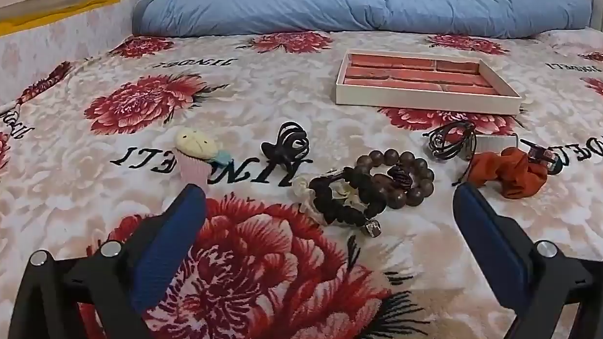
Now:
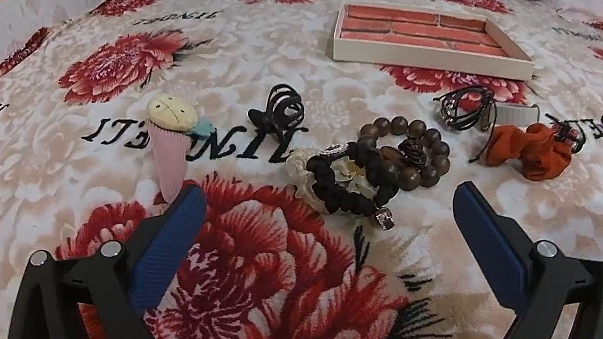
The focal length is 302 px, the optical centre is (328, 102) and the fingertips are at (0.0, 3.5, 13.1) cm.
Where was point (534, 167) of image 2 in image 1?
[510, 186]
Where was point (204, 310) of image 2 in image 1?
[219, 295]
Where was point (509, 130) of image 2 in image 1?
[486, 155]
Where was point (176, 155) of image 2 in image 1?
[200, 177]
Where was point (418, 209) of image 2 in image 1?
[404, 222]
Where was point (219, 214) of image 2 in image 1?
[235, 224]
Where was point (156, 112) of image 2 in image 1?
[183, 142]
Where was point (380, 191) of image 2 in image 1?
[370, 206]
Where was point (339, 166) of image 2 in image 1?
[336, 187]
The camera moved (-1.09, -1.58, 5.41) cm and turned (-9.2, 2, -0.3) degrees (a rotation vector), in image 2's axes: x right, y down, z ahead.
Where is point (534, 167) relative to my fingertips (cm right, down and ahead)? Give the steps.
In image 1: (510, 186)
Lens distortion: too large to triangulate
Depth ≈ 23.4 cm
Right of the camera ≈ 19.7 cm
Down from the camera ≈ 6.2 cm
Offset = (right, down, depth) - fingertips = (19.7, 6.2, 23.4) - (0.0, 3.5, 13.1) = (19.7, 2.7, 10.3) cm
If I closed now, would that point be between the fingertips? no
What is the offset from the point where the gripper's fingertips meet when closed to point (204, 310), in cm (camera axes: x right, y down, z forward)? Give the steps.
In image 1: (219, 295)
Lens distortion: too large to triangulate
Depth ≈ 14.0 cm
Right of the camera ≈ -7.5 cm
Down from the camera ≈ 12.7 cm
Offset = (right, down, depth) - fingertips = (-7.5, 12.7, 14.0) - (0.0, 3.5, 13.1) = (-7.5, 9.2, 0.9) cm
If I closed now, would that point be between the fingertips? no
